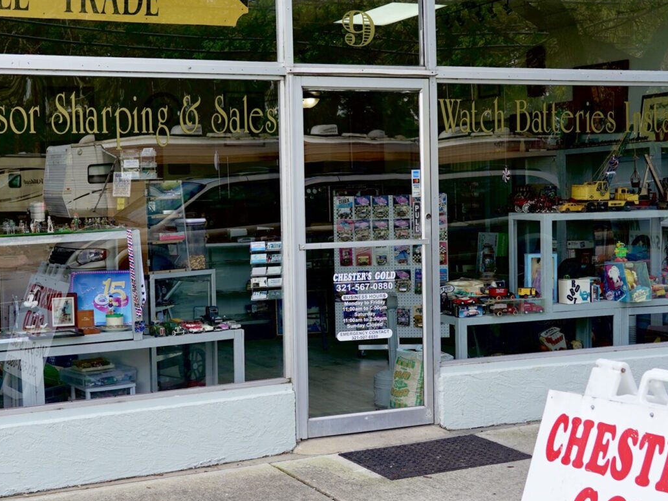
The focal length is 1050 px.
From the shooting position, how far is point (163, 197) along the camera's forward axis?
649 cm

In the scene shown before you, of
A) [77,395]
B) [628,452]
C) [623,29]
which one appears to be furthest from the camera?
[623,29]

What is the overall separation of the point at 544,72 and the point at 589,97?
0.51 metres

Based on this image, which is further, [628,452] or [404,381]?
[404,381]

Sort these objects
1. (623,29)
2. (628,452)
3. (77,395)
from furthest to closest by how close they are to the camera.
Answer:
(623,29)
(77,395)
(628,452)

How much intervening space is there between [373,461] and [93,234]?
2.18 m

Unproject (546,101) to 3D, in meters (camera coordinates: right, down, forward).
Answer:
(1.51, -1.06, 7.75)

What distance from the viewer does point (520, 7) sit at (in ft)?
24.9

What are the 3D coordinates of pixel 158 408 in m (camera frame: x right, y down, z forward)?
(-1.01, 0.91, 6.02)

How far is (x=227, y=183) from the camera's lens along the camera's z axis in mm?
6568

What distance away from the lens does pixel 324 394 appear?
6.79 m

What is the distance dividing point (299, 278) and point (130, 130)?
138 cm

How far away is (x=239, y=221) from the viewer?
21.7 feet

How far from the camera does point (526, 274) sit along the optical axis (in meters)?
7.79

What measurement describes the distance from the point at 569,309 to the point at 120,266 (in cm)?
337

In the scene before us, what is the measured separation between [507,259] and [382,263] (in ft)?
4.05

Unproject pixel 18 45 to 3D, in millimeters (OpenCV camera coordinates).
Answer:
(-1763, -1149, 5786)

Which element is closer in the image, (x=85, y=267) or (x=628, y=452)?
(x=628, y=452)

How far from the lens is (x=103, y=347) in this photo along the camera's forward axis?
625 centimetres

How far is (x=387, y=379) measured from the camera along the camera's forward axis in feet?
23.1

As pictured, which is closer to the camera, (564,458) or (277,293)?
(564,458)

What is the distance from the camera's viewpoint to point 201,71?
20.7ft

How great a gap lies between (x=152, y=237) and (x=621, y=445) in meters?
3.53
